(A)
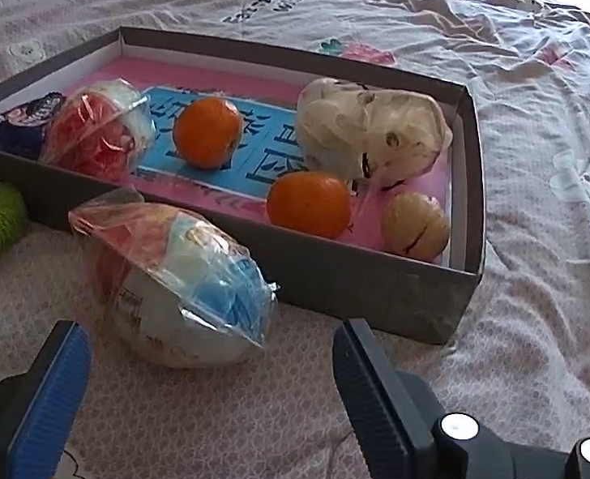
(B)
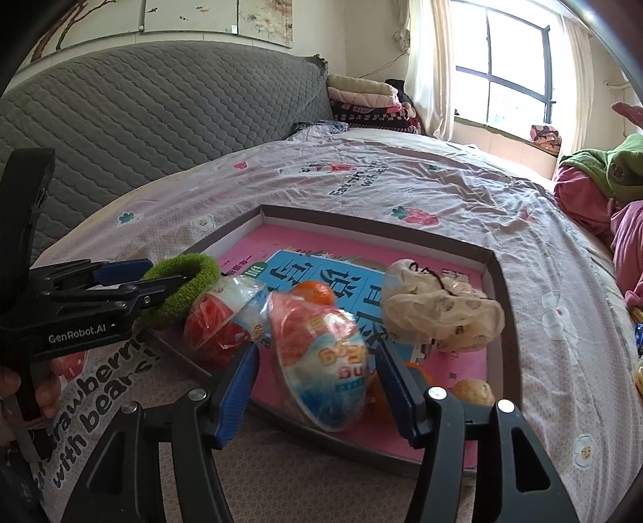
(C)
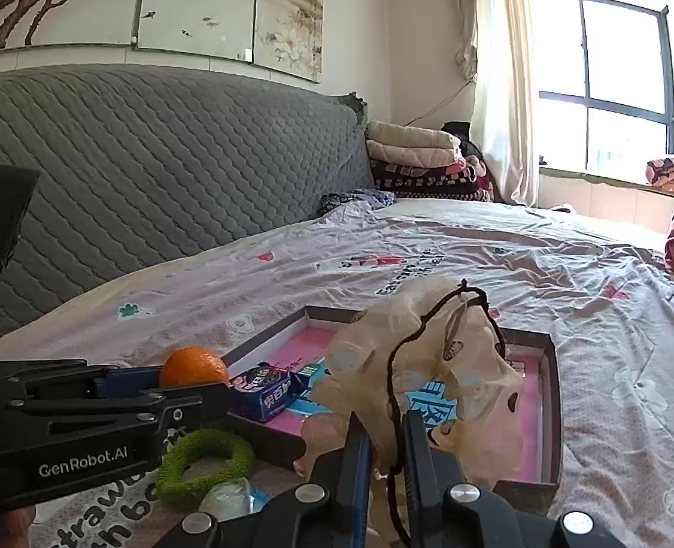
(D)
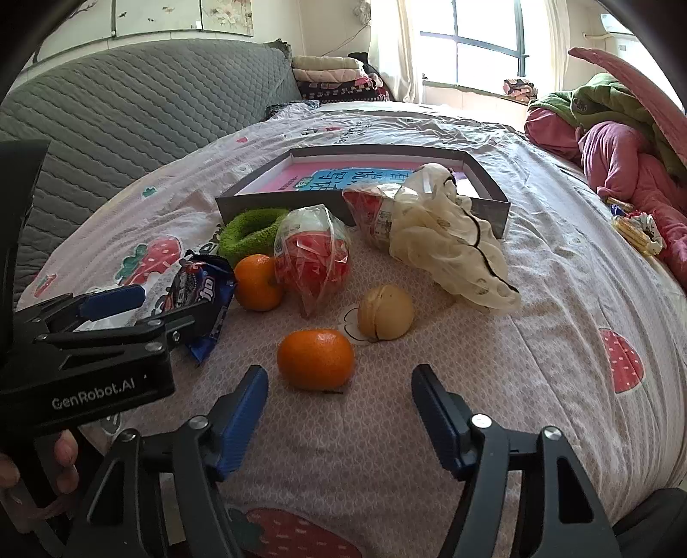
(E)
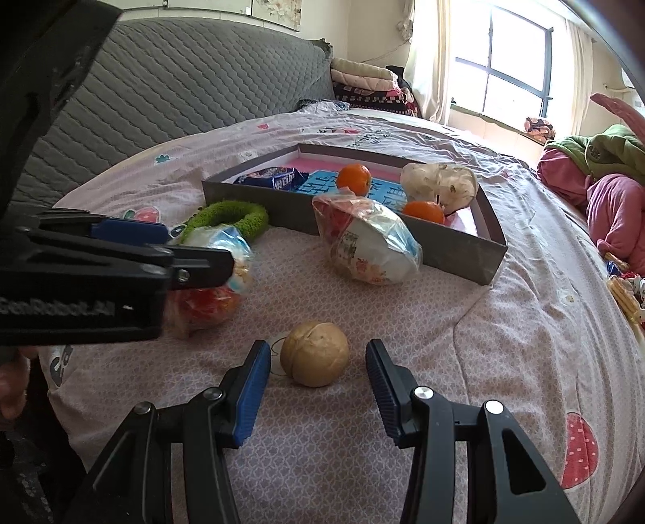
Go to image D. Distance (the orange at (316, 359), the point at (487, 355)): 10 cm
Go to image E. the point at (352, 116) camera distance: 83 cm
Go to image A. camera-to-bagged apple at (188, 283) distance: 15 cm
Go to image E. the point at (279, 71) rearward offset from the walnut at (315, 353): 83 cm
